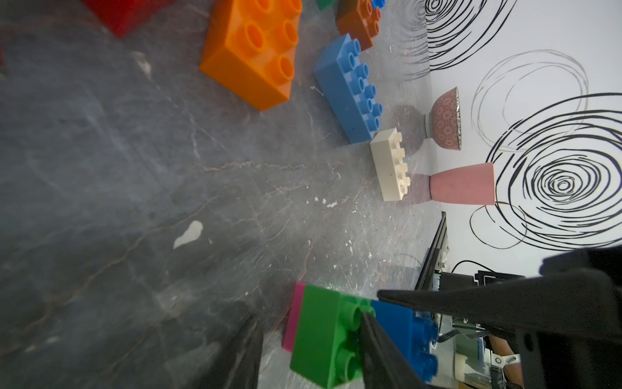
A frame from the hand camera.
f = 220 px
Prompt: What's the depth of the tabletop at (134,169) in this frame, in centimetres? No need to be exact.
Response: Somewhere near 7 centimetres.

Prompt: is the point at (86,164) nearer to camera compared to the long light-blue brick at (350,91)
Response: yes

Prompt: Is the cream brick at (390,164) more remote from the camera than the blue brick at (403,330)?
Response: yes

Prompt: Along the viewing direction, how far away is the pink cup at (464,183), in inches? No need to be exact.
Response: 17 inches.

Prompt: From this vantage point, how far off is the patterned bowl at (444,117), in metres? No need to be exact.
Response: Roughly 0.41 metres.

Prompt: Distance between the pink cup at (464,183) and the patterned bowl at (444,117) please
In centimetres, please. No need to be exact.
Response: Close to 13 centimetres.

